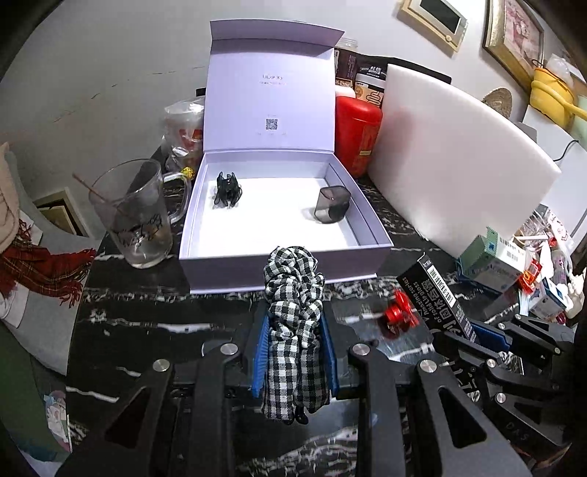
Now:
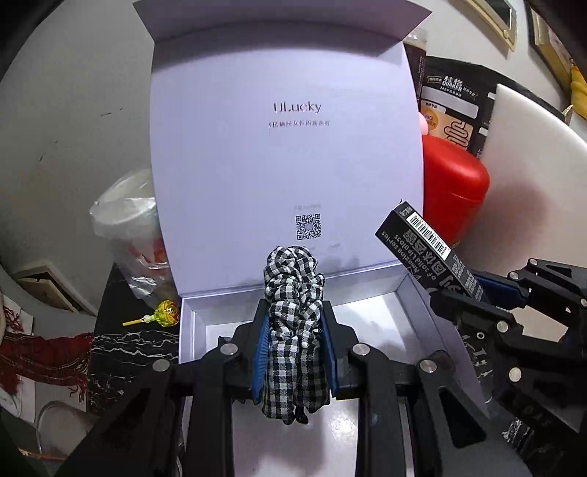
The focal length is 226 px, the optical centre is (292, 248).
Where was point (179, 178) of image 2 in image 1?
[218, 98]
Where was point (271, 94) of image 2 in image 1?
[262, 71]
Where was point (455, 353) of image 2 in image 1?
[352, 190]
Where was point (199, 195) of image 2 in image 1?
[225, 106]
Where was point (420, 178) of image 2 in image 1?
[332, 111]
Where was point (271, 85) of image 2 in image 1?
[262, 67]
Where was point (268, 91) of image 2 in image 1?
[261, 70]
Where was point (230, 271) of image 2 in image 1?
[232, 140]
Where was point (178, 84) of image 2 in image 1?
[222, 62]
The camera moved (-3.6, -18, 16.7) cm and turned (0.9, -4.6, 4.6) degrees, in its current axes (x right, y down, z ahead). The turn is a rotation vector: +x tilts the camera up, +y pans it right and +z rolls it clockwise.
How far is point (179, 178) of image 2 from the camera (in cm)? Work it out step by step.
Same point in image 1: (218, 98)
Lens distortion: too large to triangulate
Depth by eye: about 14.1 cm
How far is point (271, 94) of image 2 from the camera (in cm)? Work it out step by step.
Same point in image 1: (262, 71)
Lens distortion: too large to triangulate
Depth by eye: about 13.3 cm
